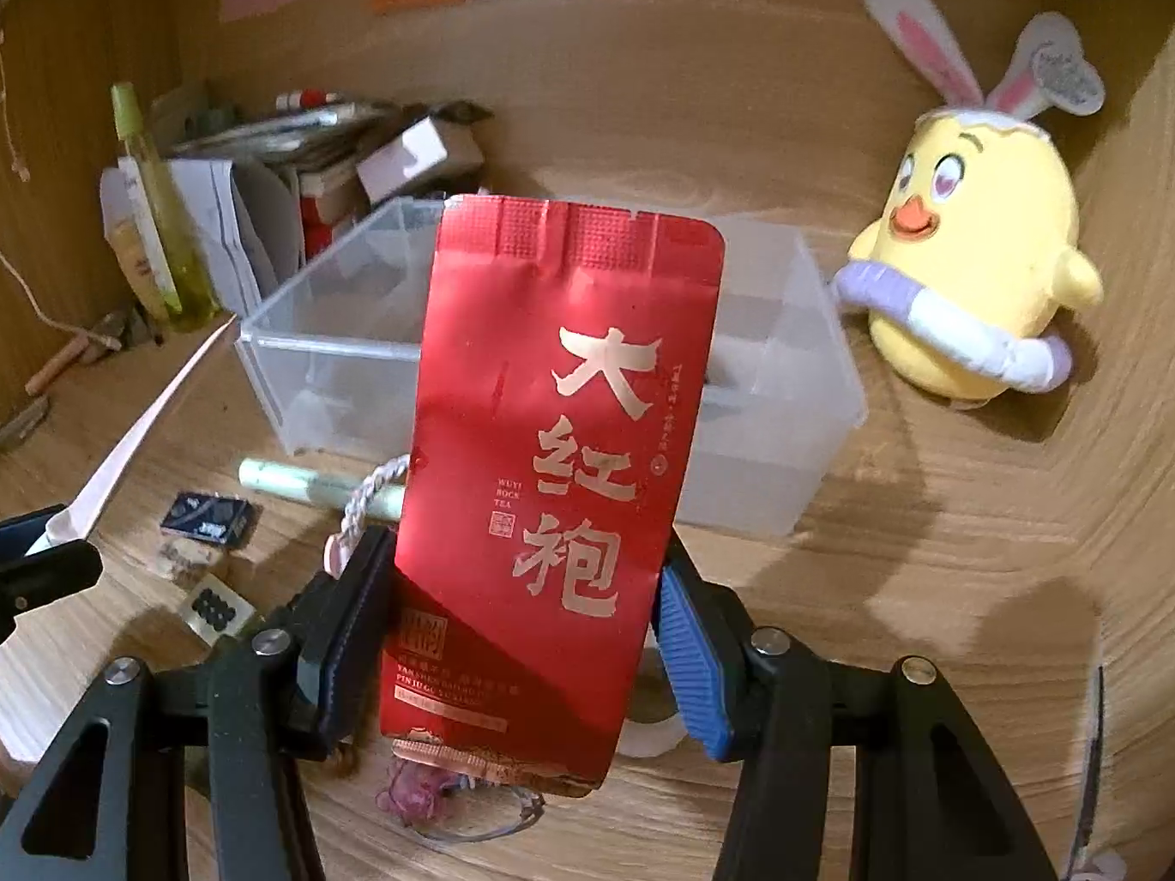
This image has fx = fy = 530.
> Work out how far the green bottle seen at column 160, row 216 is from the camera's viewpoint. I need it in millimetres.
Roughly 325 mm from the viewpoint.
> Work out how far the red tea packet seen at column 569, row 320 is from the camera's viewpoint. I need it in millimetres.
Roughly 91 mm from the viewpoint.
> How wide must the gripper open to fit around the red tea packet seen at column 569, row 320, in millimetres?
Close to 50 mm.
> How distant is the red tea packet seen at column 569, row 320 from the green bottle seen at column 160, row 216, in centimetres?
That's roughly 39.2 cm.
